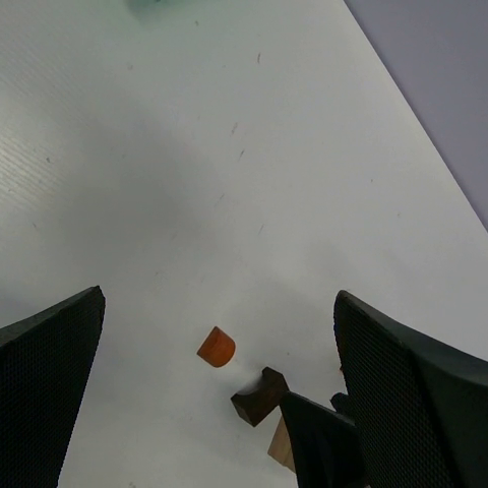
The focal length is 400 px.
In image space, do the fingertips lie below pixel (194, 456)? No.
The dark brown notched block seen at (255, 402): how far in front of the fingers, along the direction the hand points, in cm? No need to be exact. 6 centimeters.
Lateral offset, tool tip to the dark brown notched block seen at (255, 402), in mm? Right by 31 millimeters.
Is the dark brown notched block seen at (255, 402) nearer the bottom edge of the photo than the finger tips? Yes.
